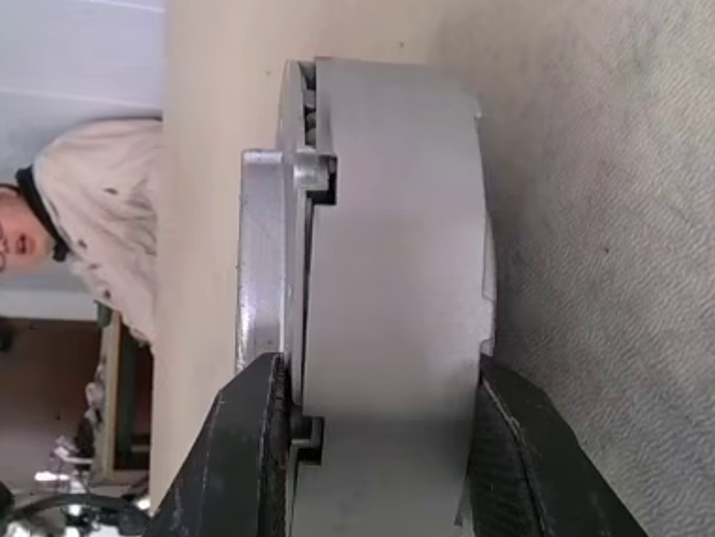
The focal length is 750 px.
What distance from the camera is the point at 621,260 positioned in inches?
3.88

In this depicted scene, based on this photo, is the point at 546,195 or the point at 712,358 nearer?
the point at 712,358

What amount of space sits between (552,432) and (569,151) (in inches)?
1.87

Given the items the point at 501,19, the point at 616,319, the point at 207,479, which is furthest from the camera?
the point at 501,19

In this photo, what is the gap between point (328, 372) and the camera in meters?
0.09

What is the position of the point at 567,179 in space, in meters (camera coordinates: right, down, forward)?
(0.030, -0.013, 0.110)

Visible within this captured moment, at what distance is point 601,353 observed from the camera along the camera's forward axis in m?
0.10

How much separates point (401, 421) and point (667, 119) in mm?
49

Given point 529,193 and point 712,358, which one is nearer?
point 712,358

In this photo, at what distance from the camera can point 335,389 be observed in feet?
0.29

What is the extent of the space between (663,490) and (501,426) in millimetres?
24

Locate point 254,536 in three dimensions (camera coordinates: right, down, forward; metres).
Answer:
(-0.009, 0.024, 0.066)

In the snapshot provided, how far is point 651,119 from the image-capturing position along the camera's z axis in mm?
96

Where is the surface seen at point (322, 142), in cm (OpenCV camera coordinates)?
(-0.5, -1.6, 9.6)

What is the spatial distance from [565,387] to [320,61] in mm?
58

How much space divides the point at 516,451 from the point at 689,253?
0.03 metres

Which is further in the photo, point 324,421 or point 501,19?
point 501,19

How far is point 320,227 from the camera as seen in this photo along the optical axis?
0.09 m

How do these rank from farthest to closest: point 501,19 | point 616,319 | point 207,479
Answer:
point 501,19 → point 616,319 → point 207,479

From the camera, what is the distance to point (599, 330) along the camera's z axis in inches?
3.98

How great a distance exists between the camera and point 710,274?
86mm

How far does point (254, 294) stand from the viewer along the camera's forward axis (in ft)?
0.36
